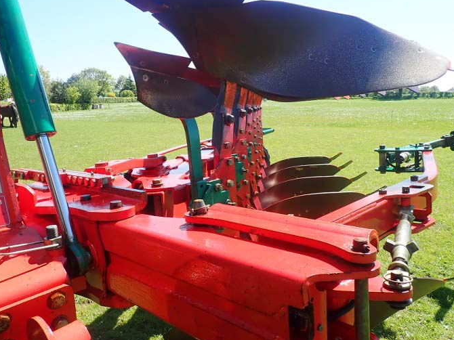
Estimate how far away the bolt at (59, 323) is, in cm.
100.0
